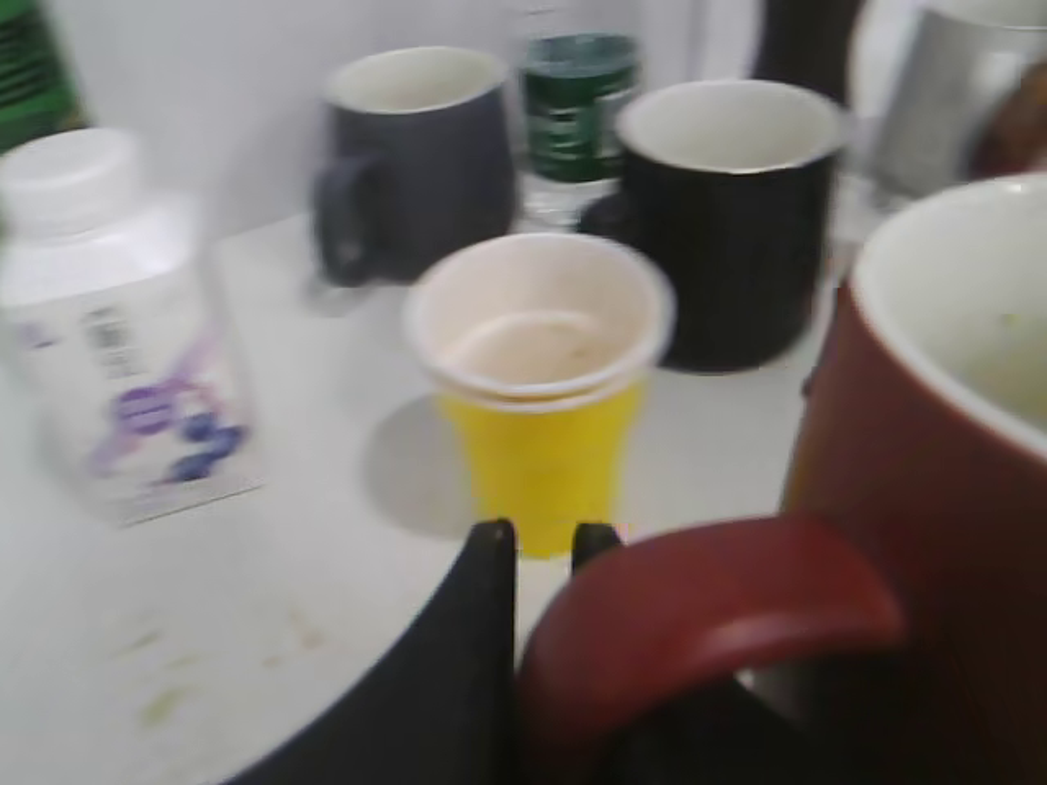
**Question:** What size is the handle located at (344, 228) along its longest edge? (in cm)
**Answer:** 5.7

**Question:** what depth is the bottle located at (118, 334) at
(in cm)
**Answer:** 23.9

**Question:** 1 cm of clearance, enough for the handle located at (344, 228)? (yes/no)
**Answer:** No.

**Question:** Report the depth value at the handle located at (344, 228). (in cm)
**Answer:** 34.8

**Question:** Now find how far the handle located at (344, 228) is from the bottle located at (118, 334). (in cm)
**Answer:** 12.7

